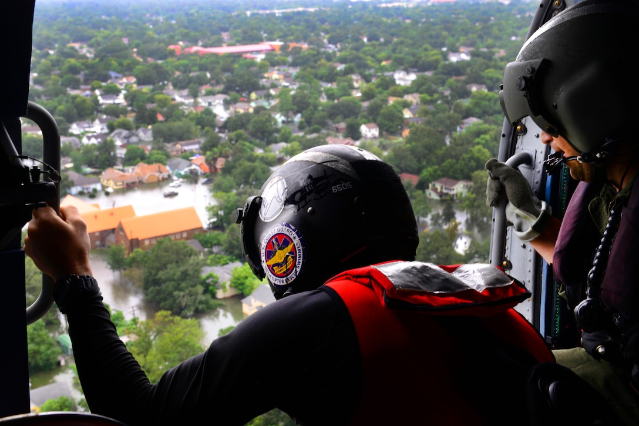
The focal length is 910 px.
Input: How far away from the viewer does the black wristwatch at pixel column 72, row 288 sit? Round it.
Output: 1.32 meters
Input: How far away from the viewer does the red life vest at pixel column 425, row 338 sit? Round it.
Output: 1.22 meters
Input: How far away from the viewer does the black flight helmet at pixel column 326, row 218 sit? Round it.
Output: 1.48 meters
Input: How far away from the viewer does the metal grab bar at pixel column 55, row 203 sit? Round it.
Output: 1.40 meters
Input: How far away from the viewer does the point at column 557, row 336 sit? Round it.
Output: 2.18 meters
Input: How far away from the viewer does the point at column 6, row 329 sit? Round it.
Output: 1.41 meters
